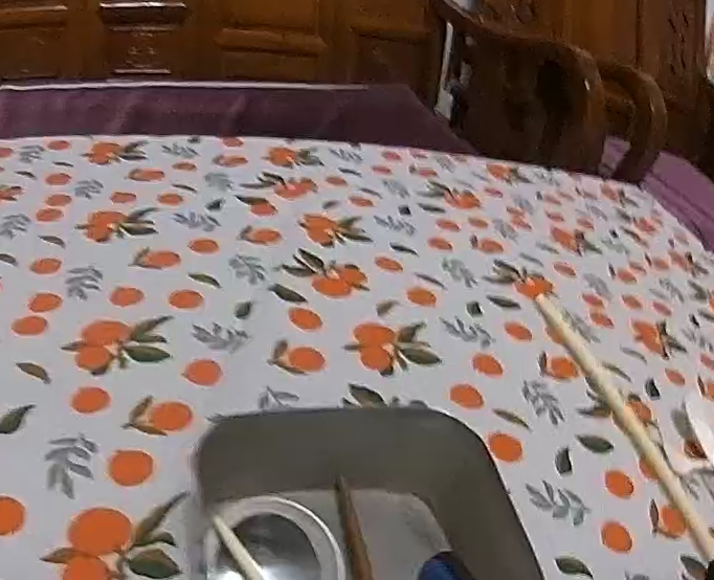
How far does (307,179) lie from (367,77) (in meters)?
0.77

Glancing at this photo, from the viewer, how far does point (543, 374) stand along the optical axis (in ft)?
1.33

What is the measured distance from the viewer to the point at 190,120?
960 millimetres

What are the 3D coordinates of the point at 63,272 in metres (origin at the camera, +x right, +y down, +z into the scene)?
(-0.188, -0.014, 0.386)

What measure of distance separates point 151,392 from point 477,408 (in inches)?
7.19

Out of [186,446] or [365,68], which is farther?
[365,68]

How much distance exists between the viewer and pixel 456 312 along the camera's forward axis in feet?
1.45

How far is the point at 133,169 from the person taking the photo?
53.1cm

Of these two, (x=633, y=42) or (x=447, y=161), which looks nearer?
(x=447, y=161)

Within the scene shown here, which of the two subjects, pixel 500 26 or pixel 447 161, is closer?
pixel 447 161

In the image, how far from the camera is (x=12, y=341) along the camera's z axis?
32.2 cm

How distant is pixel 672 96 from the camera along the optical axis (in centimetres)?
147.7

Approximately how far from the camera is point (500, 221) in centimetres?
58.7

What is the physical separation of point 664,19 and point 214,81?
3.752ft

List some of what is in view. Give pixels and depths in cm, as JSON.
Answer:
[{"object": "metal tray", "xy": [340, 422], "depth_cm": 26.3}]

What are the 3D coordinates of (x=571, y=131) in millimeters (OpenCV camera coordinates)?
(302, -219, 837)

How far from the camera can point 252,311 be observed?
390mm

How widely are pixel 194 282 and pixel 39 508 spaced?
0.639 feet
